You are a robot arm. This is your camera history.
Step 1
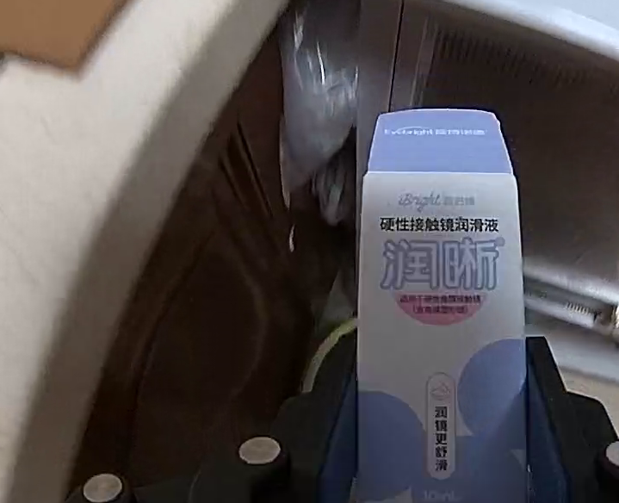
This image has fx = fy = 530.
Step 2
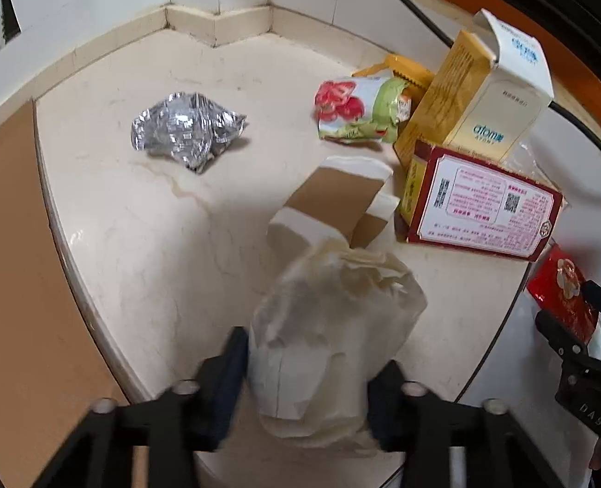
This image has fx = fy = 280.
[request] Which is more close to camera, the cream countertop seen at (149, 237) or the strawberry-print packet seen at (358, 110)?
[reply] the cream countertop
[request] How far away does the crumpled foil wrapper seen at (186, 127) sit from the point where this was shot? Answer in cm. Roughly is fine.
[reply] around 15 cm
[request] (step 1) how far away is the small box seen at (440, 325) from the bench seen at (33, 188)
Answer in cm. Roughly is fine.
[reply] around 12 cm
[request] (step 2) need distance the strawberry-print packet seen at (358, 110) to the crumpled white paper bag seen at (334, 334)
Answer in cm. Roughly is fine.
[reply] around 14 cm
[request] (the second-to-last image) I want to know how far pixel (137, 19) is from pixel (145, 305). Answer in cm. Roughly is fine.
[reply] around 11 cm
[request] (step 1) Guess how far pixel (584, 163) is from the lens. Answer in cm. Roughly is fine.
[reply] around 27 cm
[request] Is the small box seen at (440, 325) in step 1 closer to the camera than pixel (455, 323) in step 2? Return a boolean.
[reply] true
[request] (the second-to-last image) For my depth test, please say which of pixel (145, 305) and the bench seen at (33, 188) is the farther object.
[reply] pixel (145, 305)
